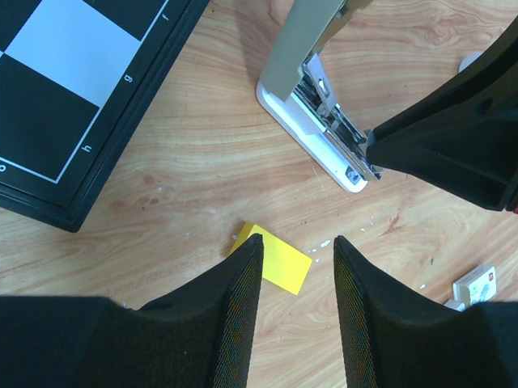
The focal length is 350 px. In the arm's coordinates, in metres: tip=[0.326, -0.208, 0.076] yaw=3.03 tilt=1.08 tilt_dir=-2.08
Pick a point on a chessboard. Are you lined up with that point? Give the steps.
Chessboard: pixel (59, 62)
Spot straight below the gripper: (229, 234)
Error right in the picture: about -0.088 m
Error up in the picture: about 0.069 m
Picture right, in the arm's axes = (cos(yaw), sin(yaw)) = (cos(3.03), sin(3.03)) = (-0.994, 0.111)
Picture up, in the arm's axes = (-sin(yaw), cos(yaw)) = (-0.111, -0.994)
Move = error right * picture right + error up * picture up = -0.088 * (-0.994, 0.111) + 0.069 * (-0.111, -0.994) = (0.080, -0.078) m
Goal = tip + move = (0.326, -0.208) + (0.080, -0.078) = (0.406, -0.286) m
Distance to move = sqrt(0.080^2 + (-0.078)^2) = 0.112 m
Lined up (within 0.02 m)? 0.112 >= 0.02, so no
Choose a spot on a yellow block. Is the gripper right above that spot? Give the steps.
Yellow block: pixel (286, 263)
Spot straight below the gripper: (229, 234)
Error right in the picture: about 0.033 m
Error up in the picture: about -0.017 m
Picture right, in the arm's axes = (cos(yaw), sin(yaw)) = (cos(3.03), sin(3.03)) = (-0.994, 0.111)
Picture up, in the arm's axes = (-sin(yaw), cos(yaw)) = (-0.111, -0.994)
Move = error right * picture right + error up * picture up = 0.033 * (-0.994, 0.111) + (-0.017) * (-0.111, -0.994) = (-0.031, 0.021) m
Goal = tip + move = (0.326, -0.208) + (-0.031, 0.021) = (0.295, -0.187) m
Distance to move = sqrt((-0.031)^2 + 0.021^2) = 0.037 m
Lined up (within 0.02 m)? 0.037 >= 0.02, so no
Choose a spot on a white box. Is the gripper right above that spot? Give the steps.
White box: pixel (474, 288)
Spot straight below the gripper: (229, 234)
Error right in the picture: about 0.253 m
Error up in the picture: about -0.053 m
Picture right, in the arm's axes = (cos(yaw), sin(yaw)) = (cos(3.03), sin(3.03)) = (-0.994, 0.111)
Picture up, in the arm's axes = (-sin(yaw), cos(yaw)) = (-0.111, -0.994)
Move = error right * picture right + error up * picture up = 0.253 * (-0.994, 0.111) + (-0.053) * (-0.111, -0.994) = (-0.246, 0.081) m
Goal = tip + move = (0.326, -0.208) + (-0.246, 0.081) = (0.080, -0.127) m
Distance to move = sqrt((-0.246)^2 + 0.081^2) = 0.259 m
Lined up (within 0.02 m)? 0.259 >= 0.02, so no
